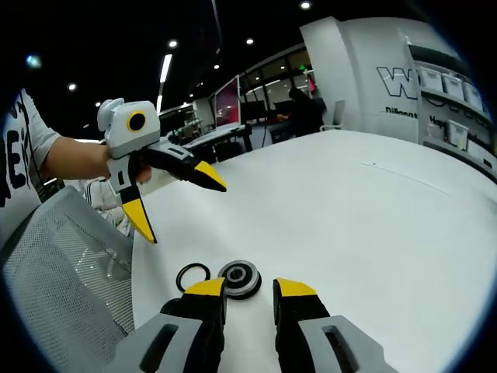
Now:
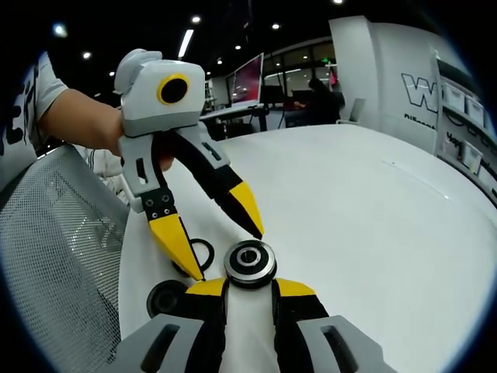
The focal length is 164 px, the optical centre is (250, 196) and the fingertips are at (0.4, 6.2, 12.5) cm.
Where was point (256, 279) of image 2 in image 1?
[243, 292]
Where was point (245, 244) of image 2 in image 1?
[233, 264]
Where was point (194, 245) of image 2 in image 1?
[193, 268]
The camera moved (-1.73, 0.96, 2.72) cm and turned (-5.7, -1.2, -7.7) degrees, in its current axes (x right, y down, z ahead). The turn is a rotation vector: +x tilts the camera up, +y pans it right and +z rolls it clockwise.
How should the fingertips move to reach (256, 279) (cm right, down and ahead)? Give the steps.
Match in image 1: (243, 292)
Lens distortion: too large to triangulate
Depth ≈ 11.2 cm
Right of the camera ≈ 0.5 cm
Down from the camera ≈ 6.2 cm
Offset = (right, down, depth) - fingertips = (0.5, 6.2, 11.2) - (0.4, 6.2, 12.5) = (0.1, 0.0, -1.3) cm
If I closed now, would that point be between the fingertips? yes
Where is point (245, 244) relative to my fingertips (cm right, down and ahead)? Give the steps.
Match in image 1: (233, 264)
Lens distortion: small
Corrected for the turn = (233, 264) rotated by (5.7, 1.2, 7.7) degrees = (229, 243)
Disparity in x = 229 - 245 = -16 px
Pixels from centre = 229 - 250 = -21 px
Depth = (focal length × move right - pixels from centre × move ahead) / disparity = (164 × (-1.73) - (-21) × 2.72) / (-16) = (-283.72 - (-57.12)) / (-16) = -226.6 / (-16) = 14.2 cm
Right of the camera = (x - centre x) × depth / focal length = (245 - 250) × 14.2 / 164 = -0.4 cm
Down from the camera = (y - centre y) × depth / focal length = (244 - 196) × 14.2 / 164 = 4.2 cm
Offset = (right, down, depth) - fingertips = (-0.4, 4.2, 14.2) - (0.4, 6.2, 12.5) = (-0.8, -2.0, 1.7) cm
If I closed now, would that point be between the fingertips? no
